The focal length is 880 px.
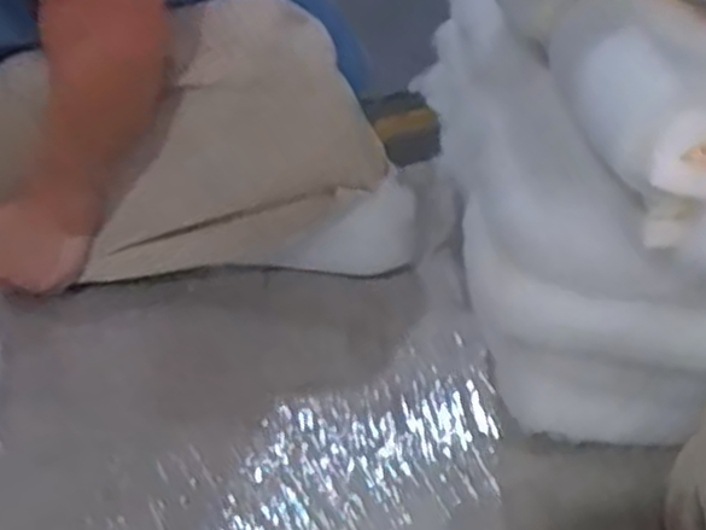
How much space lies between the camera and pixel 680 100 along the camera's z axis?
1.325 feet

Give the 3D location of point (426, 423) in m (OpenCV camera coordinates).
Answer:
(0.064, 0.137, 0.752)

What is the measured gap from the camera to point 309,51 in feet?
2.492

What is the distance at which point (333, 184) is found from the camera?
813mm

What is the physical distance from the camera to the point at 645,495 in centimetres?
64.3

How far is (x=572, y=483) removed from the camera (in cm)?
65.4

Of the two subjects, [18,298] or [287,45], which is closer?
[287,45]

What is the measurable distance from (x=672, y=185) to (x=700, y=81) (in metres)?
0.052

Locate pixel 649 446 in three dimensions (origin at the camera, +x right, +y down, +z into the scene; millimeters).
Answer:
(226, 138, 639)

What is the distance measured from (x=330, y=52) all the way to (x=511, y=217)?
0.855 ft

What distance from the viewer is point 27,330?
2.915 feet

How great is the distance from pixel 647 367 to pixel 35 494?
1.603 feet

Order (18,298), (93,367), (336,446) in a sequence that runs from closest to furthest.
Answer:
(336,446), (93,367), (18,298)

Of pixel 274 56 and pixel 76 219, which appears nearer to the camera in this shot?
pixel 274 56

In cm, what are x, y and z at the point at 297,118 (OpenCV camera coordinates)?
(-4.3, -12.1, 78.0)

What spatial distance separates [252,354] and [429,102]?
29.2 cm

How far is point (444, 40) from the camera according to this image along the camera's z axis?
2.727ft

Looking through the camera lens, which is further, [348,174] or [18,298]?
[18,298]

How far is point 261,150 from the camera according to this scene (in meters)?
0.802

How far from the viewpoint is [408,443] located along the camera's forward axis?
2.452 feet

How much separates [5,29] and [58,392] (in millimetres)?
310

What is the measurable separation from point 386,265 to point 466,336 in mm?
114

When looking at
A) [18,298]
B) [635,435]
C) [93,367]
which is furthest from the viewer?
[18,298]
